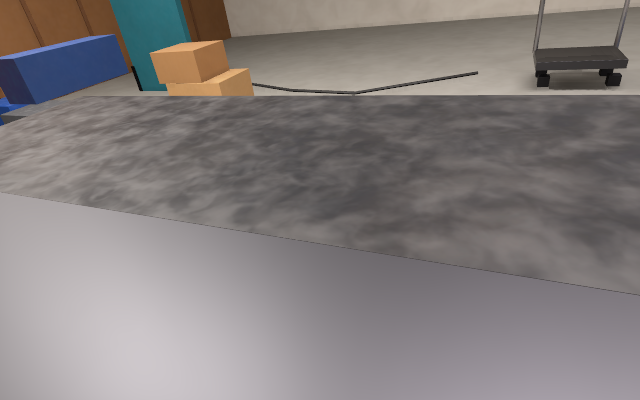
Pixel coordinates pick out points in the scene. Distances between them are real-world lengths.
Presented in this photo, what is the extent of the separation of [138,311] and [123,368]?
3.8 centimetres

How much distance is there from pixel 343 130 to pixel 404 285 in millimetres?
271

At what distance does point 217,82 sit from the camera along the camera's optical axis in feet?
10.005

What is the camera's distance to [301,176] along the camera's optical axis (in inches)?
14.33

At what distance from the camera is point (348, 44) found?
5.714 metres

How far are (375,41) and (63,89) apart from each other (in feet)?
15.002

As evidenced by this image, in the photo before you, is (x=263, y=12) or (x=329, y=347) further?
(x=263, y=12)

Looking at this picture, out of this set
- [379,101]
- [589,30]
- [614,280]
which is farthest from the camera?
[589,30]

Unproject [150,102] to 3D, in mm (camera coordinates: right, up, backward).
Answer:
(-298, 171, -678)

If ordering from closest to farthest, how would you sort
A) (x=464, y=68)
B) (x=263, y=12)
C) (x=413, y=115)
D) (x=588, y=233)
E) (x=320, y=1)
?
(x=588, y=233), (x=413, y=115), (x=464, y=68), (x=320, y=1), (x=263, y=12)

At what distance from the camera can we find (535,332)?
178 mm

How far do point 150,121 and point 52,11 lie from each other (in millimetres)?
5702

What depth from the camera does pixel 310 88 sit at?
12.731 feet

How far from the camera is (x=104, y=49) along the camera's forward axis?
2199 mm

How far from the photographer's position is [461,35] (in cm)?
524.5

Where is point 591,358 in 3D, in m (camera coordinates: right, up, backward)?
(0.116, -0.067, -0.164)

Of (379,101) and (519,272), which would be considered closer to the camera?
(519,272)

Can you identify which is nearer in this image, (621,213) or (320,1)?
(621,213)

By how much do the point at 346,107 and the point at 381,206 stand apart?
0.836ft

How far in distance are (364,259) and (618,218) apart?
0.173 m

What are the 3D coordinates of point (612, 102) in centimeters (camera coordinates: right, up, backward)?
(32.1, 10.7, -42.4)

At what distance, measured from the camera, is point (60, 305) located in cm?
23.5

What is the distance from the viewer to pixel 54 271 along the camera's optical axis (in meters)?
0.266
